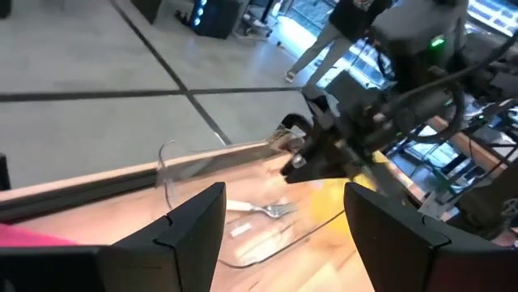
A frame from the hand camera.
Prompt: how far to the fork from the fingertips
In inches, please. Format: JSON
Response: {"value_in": 14.0}

